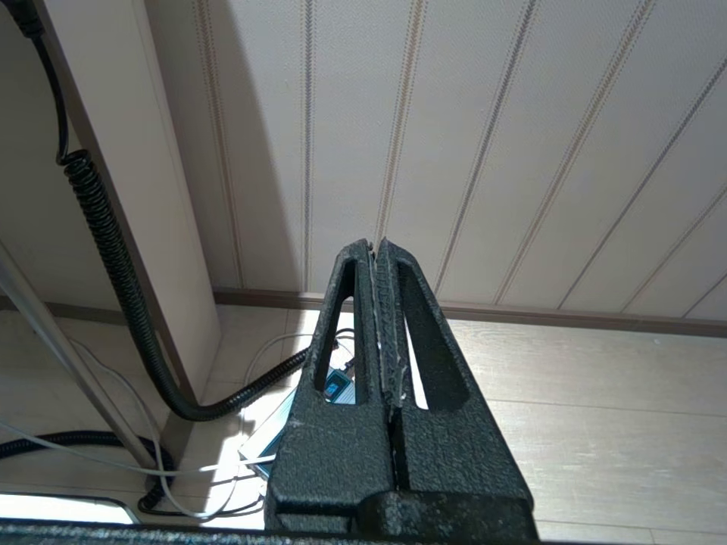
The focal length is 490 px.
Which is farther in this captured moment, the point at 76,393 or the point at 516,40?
the point at 76,393

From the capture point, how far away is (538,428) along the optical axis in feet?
2.699

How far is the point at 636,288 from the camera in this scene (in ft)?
2.647

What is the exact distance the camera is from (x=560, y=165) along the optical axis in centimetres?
62.9

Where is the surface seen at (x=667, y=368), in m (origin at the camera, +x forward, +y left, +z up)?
(0.903, -0.541, -0.171)

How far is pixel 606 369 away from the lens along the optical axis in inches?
35.31

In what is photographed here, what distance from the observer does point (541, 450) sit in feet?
2.624

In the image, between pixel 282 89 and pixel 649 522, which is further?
pixel 649 522

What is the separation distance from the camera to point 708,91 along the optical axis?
1.773ft

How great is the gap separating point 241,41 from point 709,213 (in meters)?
0.636

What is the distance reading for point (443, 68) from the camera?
0.537m

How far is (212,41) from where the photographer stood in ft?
1.729

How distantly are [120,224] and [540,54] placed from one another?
46.0cm

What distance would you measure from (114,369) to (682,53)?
35.68 inches

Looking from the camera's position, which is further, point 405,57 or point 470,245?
point 470,245

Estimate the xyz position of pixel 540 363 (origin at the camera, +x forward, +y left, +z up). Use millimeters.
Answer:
(896, -315, -164)

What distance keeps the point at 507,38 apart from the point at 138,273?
0.459 metres

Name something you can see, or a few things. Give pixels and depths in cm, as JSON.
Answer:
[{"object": "coiled black hose", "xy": [110, 249], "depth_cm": 43.4}]
